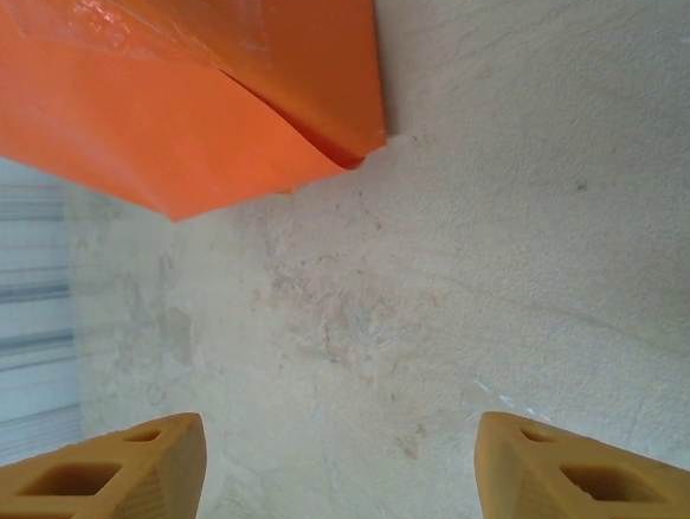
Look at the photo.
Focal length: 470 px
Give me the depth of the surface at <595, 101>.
12.0 cm
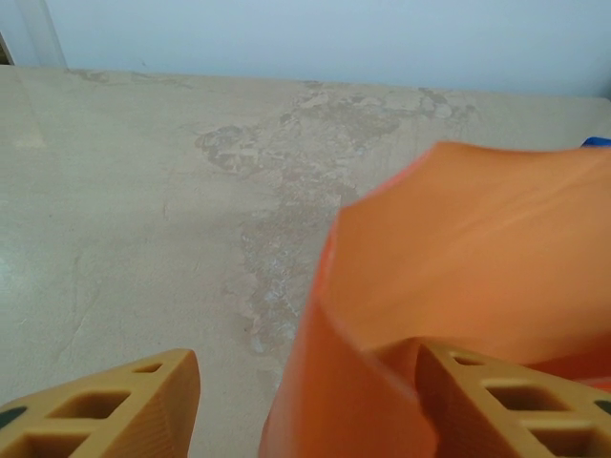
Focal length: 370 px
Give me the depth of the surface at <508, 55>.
59.3 cm
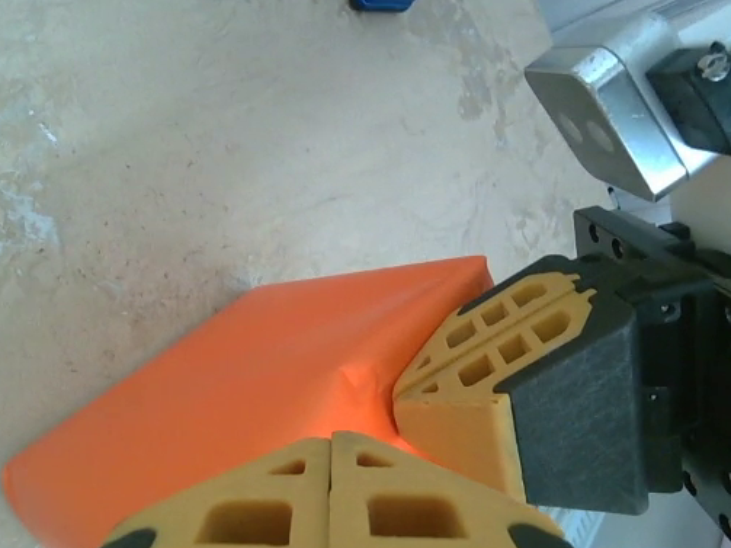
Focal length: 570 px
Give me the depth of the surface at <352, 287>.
23.7 cm
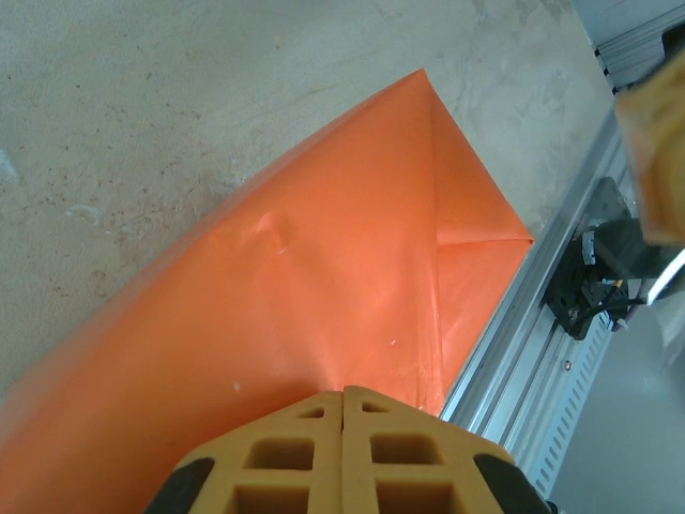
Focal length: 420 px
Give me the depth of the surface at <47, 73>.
19.8 cm
